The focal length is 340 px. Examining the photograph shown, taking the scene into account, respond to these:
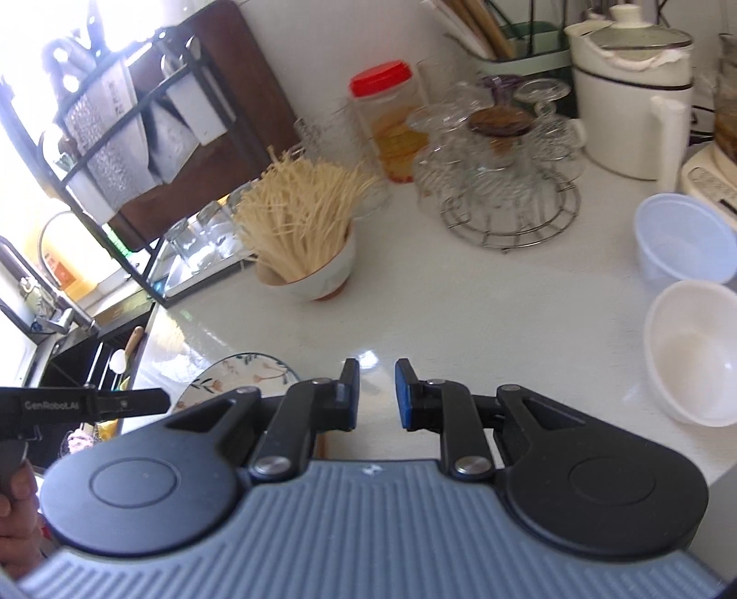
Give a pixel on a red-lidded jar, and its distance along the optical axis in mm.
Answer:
[392, 120], 429 mm

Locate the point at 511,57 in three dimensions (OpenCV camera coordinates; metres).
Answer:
(0.183, -0.306, 0.357)

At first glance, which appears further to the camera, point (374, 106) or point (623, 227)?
point (374, 106)

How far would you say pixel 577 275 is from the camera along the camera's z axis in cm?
28.6

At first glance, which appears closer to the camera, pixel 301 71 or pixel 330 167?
pixel 330 167

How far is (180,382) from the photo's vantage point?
15.30 inches

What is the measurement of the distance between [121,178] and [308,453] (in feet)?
1.619

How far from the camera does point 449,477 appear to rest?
2.14 inches

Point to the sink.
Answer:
(69, 360)

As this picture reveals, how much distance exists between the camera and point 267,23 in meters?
0.379

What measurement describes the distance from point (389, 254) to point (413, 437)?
8.47 inches

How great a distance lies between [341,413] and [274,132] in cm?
47.7

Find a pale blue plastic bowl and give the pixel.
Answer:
(682, 244)

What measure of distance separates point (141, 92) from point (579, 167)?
579 millimetres

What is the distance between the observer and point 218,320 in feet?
1.440

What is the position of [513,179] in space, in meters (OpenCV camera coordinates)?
(0.125, -0.096, 0.280)

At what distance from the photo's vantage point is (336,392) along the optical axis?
100mm

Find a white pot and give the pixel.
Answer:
(631, 92)

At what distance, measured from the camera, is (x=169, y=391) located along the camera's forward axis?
15.12 inches

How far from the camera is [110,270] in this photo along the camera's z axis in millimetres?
700

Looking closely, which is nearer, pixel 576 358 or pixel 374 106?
pixel 576 358

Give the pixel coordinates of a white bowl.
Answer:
[696,355]
